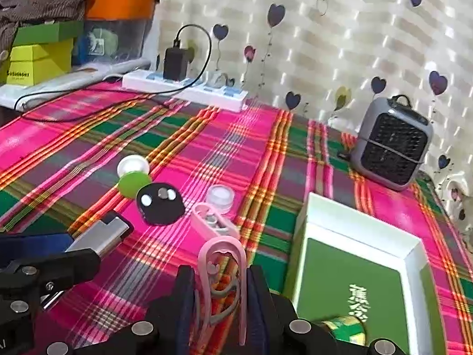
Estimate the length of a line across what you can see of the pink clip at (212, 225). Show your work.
Physical size: about 2.6 cm
Edge pixels: (202, 237), (222, 215)
Size in the image = sqrt((222 - 202)^2 + (237 - 215)^2) = 30 px
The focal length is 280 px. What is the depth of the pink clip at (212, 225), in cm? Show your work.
Depth = focal length * physical size / size in the image = 280 * 2.6 / 30 = 24.3 cm
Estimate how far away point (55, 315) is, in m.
0.16
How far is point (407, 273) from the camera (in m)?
0.25
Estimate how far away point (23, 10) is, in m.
0.42
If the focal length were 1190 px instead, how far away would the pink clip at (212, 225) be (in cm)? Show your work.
Depth = focal length * physical size / size in the image = 1190 * 2.6 / 30 = 103.1 cm
